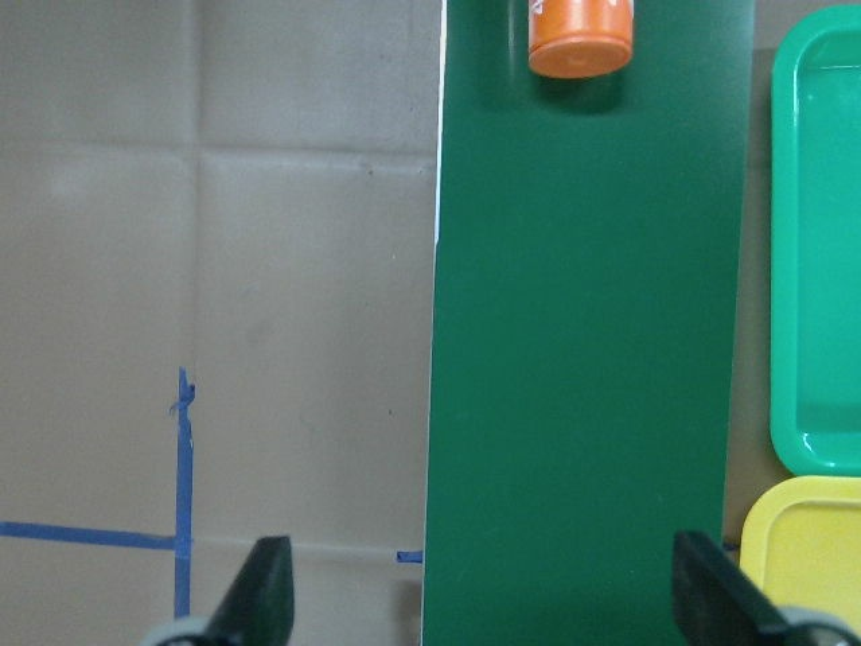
the orange cylinder sideways correction (centimetres)	right 5.1
the orange cylinder camera depth (centimetres)	26.4
Hand cam up/down from the gripper axis for the orange cylinder	up
